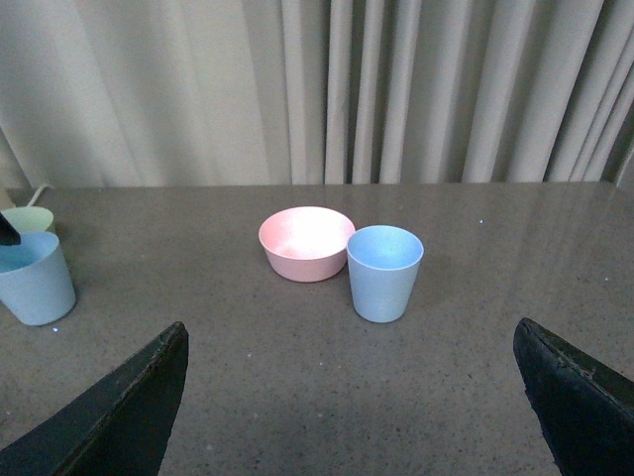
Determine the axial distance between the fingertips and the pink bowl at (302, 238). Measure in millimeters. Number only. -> 401
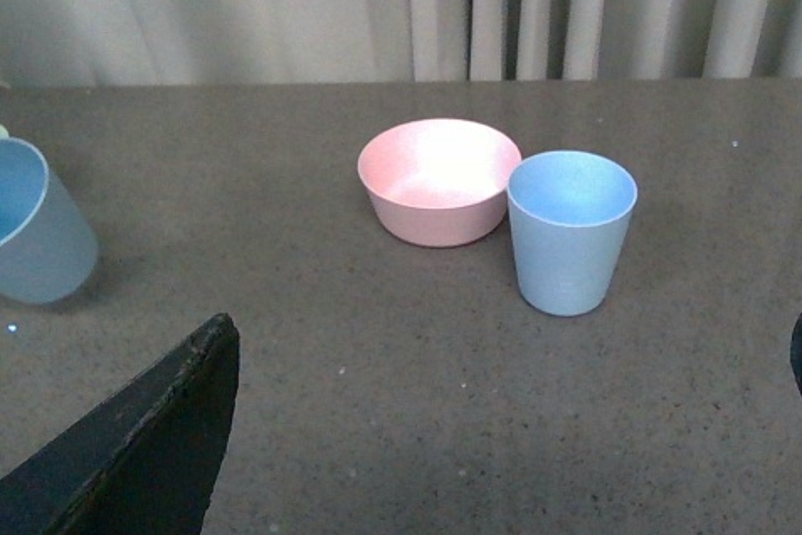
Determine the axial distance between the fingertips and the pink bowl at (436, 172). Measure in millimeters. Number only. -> 401
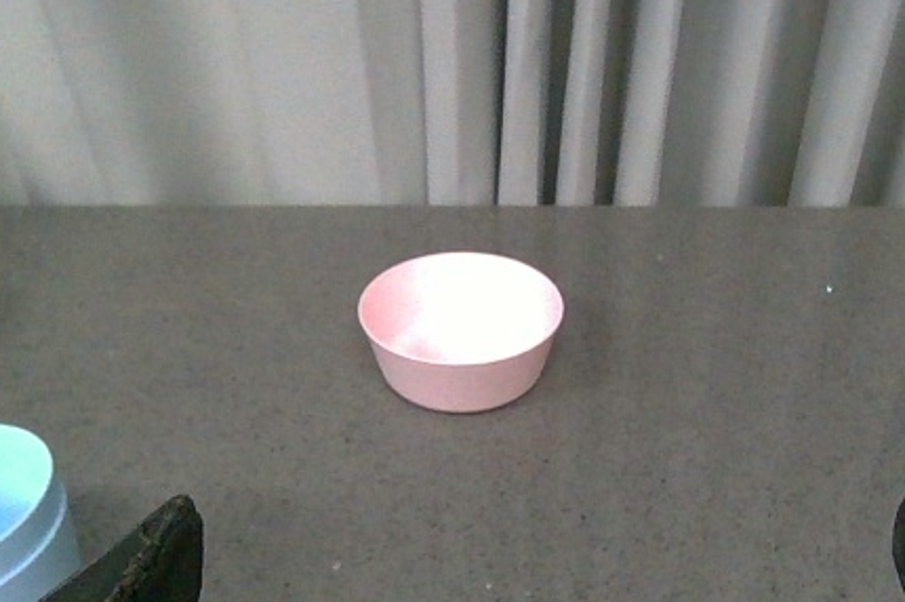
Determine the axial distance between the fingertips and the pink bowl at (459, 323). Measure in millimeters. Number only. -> 399
